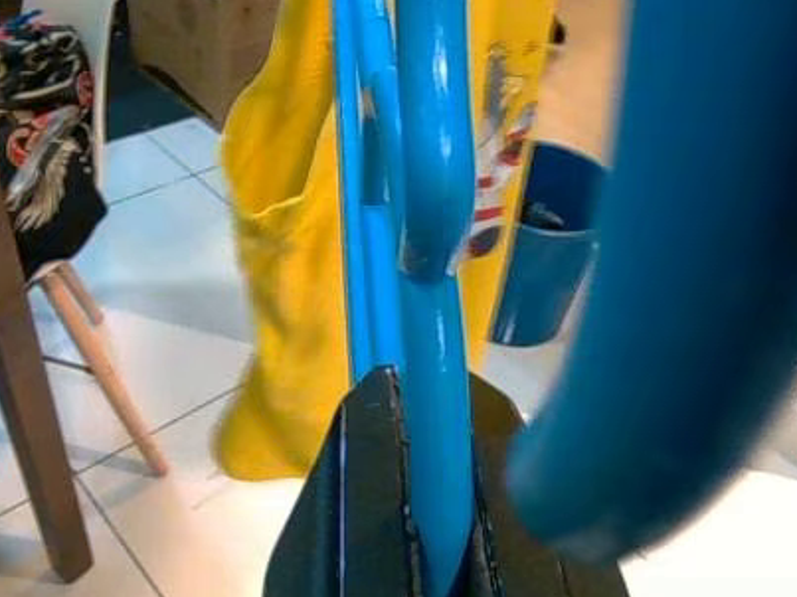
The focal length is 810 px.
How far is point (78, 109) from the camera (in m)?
0.863
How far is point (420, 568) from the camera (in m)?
0.072
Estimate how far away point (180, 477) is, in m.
1.158
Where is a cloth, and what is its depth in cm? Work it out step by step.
Pixel: (38, 64)
Opposite edges: (9, 21), (81, 245)
Size in the image = sqrt((81 - 9)^2 + (245 - 21)^2) = 235 px
Actual size: about 26.1 cm
Distance = focal length * actual size / size in the image = 810 * 26.1 / 235 = 90.0 cm
